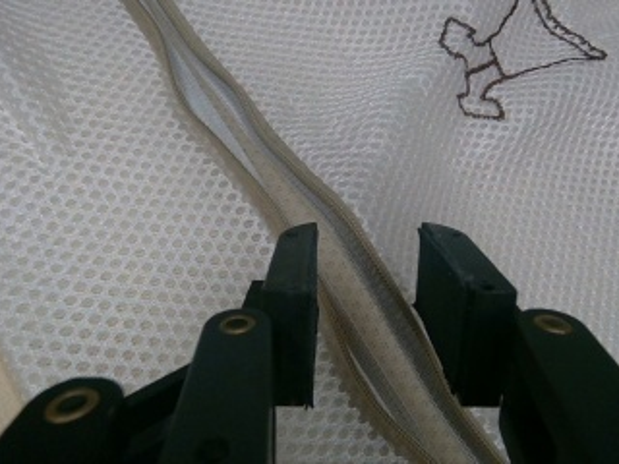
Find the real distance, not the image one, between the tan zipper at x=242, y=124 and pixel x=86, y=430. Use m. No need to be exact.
Somewhere around 0.11 m.
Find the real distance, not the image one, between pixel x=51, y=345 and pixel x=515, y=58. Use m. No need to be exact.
Somewhere around 0.19 m.
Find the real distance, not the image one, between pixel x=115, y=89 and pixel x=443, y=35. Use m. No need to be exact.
Somewhere around 0.12 m.
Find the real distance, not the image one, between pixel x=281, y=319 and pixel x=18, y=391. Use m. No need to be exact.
Somewhere around 0.08 m.
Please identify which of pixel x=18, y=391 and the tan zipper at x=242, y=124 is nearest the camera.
Pixel x=18, y=391 is nearer the lens.
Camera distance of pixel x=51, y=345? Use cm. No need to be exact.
11 cm.
